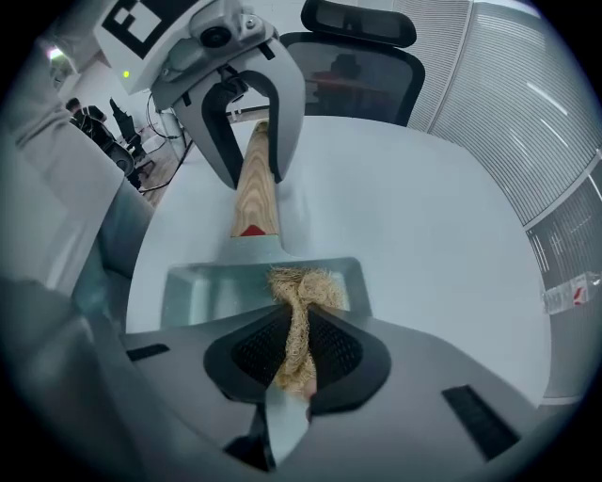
Where along the depth axis is the grey rectangular pan located at (202, 292), counting from the camera?
A. 17 cm
B. 12 cm
C. 9 cm
D. 24 cm
-> B
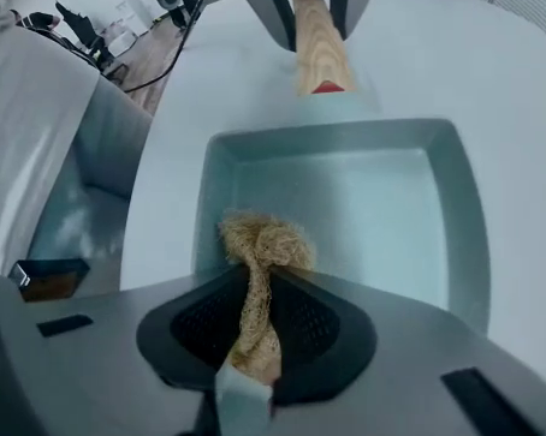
Where along the depth axis is the tan fibre scrubber located at (261, 243), counting from the camera?
A. 12 cm
B. 7 cm
-> A
